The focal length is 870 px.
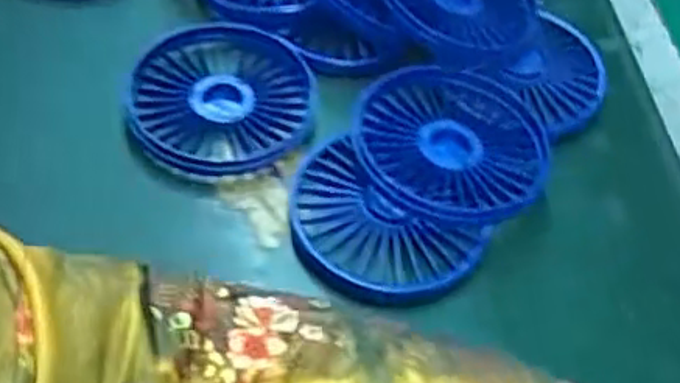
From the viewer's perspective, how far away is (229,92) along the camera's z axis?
0.413 m

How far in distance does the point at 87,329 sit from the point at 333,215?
0.161m

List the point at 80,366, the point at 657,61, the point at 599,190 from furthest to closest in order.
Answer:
the point at 657,61 > the point at 599,190 > the point at 80,366

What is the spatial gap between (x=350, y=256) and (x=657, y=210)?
14.7 centimetres

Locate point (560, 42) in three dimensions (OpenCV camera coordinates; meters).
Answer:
(0.114, -0.077, 0.447)

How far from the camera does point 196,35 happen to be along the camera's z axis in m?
0.427

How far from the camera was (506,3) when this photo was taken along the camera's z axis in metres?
0.451

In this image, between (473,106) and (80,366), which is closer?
(80,366)

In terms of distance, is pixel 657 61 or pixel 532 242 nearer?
pixel 532 242

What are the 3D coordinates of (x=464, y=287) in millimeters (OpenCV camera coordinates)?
(54, 41, 377)

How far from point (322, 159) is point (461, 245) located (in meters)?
0.073

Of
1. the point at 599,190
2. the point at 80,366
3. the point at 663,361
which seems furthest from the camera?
the point at 599,190

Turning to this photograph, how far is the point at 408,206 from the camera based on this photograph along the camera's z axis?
1.233ft

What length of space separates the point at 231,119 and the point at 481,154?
0.117 meters

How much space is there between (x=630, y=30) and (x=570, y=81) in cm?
7.0

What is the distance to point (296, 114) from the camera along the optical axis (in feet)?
1.352

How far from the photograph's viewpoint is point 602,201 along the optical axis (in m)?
0.404

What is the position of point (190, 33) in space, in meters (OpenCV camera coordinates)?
(-0.073, -0.077, 0.426)

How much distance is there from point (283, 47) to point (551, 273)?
166mm

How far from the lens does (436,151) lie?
0.389m

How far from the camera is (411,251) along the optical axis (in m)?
0.375

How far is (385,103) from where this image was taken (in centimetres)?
40.2

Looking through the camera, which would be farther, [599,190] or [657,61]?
[657,61]
